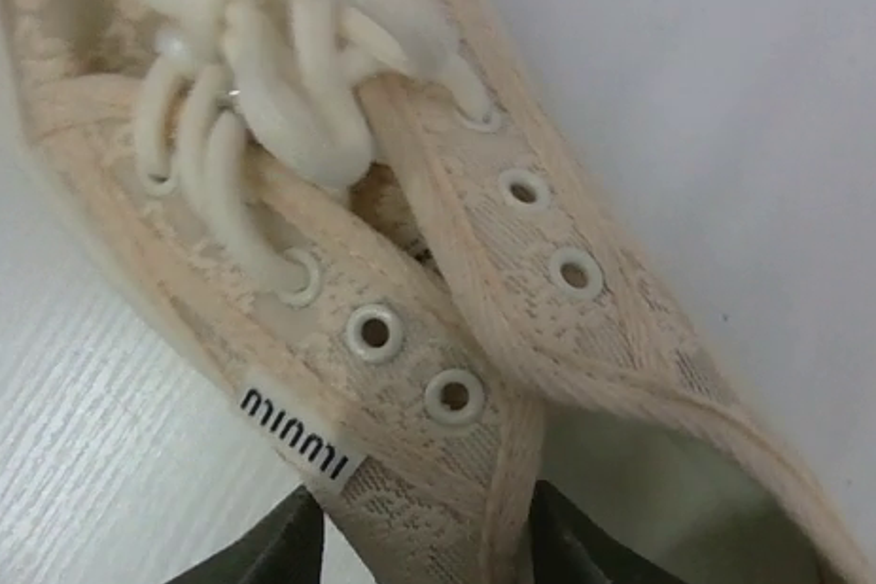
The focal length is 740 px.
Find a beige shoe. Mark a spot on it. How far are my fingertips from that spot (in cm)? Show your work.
Where the fingertips would meet: at (423, 505), depth ~ 14.9 cm
Beige shoe: at (337, 344), depth ~ 12.4 cm
Ahead = object depth - fingertip depth = 12.4 - 14.9 = -2.5 cm
Right of the fingertips ~ -1.4 cm
Down from the fingertips ~ -3.0 cm
Straight-line distance = sqrt(ahead**2 + right**2 + down**2) = sqrt((-2.5)**2 + (-1.4)**2 + (-3.0)**2) = 4.1 cm
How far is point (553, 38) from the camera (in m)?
0.174
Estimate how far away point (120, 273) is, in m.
0.131
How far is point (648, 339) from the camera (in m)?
0.118
